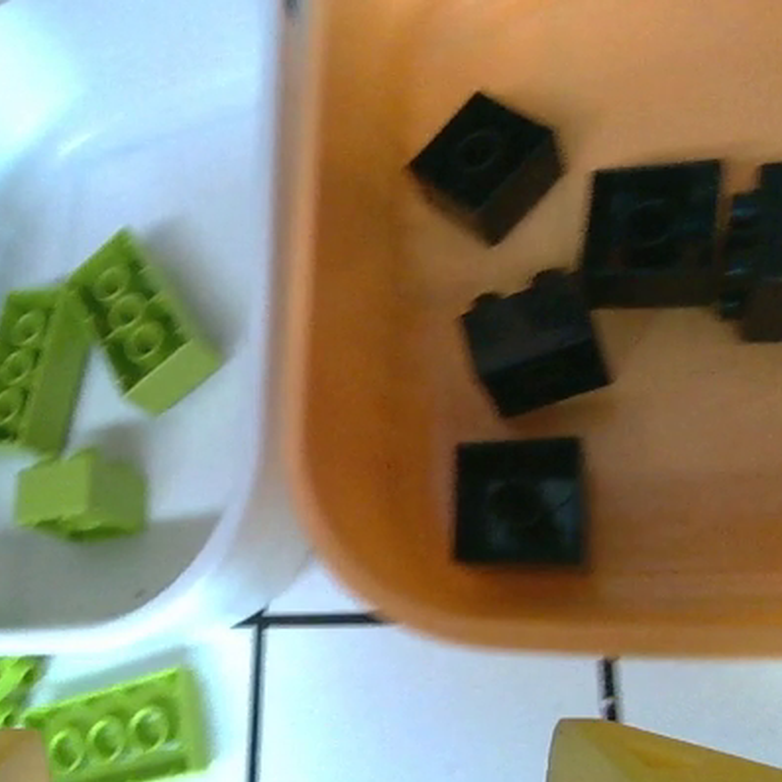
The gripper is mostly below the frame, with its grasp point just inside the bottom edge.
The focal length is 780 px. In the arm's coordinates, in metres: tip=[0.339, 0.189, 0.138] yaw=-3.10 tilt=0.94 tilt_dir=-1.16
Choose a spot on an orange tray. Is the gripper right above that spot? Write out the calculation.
Orange tray: pixel (745, 462)
Spot straight below the gripper: (509, 778)
Gap right in the image ~ 0.068 m
Gap up in the image ~ 0.071 m
Image right, in the arm's axes = (cos(yaw), sin(yaw)) = (cos(-3.10), sin(-3.10)) = (-0.999, -0.042)
Image up, in the arm's axes = (-sin(yaw), cos(yaw)) = (0.042, -0.999)
Move = gap right * image right + gap up * image up = 0.068 * (-0.999, -0.042) + 0.071 * (0.042, -0.999) = (-0.065, -0.074) m
Target = tip + move = (0.339, 0.189) + (-0.065, -0.074) = (0.274, 0.115) m
Distance to move = sqrt((-0.065)**2 + (-0.074)**2) = 0.098 m
Lined up (within 0.02 m)? 0.098 >= 0.02, so no
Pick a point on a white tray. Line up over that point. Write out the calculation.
White tray: pixel (83, 118)
Spot straight below the gripper: (509, 778)
Gap right in the image ~ -0.140 m
Gap up in the image ~ 0.266 m
Image right, in the arm's axes = (cos(yaw), sin(yaw)) = (cos(-3.10), sin(-3.10)) = (-0.999, -0.042)
Image up, in the arm's axes = (-sin(yaw), cos(yaw)) = (0.042, -0.999)
Move = gap right * image right + gap up * image up = -0.140 * (-0.999, -0.042) + 0.266 * (0.042, -0.999) = (0.151, -0.260) m
Target = tip + move = (0.339, 0.189) + (0.151, -0.260) = (0.490, -0.071) m
Distance to move = sqrt(0.151**2 + (-0.260)**2) = 0.301 m
Already lined up (within 0.02 m)? 0.301 >= 0.02, so no
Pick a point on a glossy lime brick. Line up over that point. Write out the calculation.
Glossy lime brick: pixel (156, 348)
Spot straight below the gripper: (509, 778)
Gap right in the image ~ -0.093 m
Gap up in the image ~ 0.136 m
Image right, in the arm's axes = (cos(yaw), sin(yaw)) = (cos(-3.10), sin(-3.10)) = (-0.999, -0.042)
Image up, in the arm's axes = (-sin(yaw), cos(yaw)) = (0.042, -0.999)
Move = gap right * image right + gap up * image up = -0.093 * (-0.999, -0.042) + 0.136 * (0.042, -0.999) = (0.099, -0.132) m
Target = tip + move = (0.339, 0.189) + (0.099, -0.132) = (0.438, 0.057) m
Distance to move = sqrt(0.099**2 + (-0.132)**2) = 0.165 m
Already lined up (within 0.02 m)? 0.165 >= 0.02, so no
